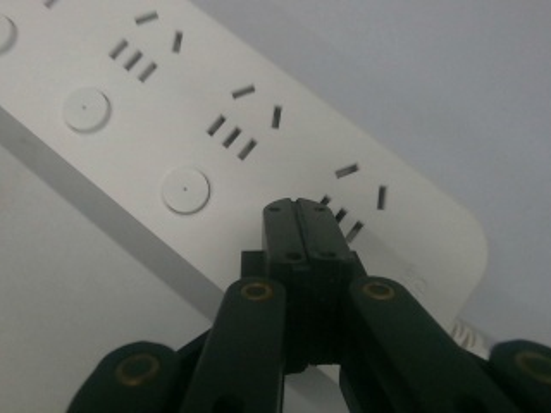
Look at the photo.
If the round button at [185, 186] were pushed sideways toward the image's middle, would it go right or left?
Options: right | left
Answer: right
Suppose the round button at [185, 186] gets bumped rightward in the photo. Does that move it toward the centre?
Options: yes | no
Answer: yes
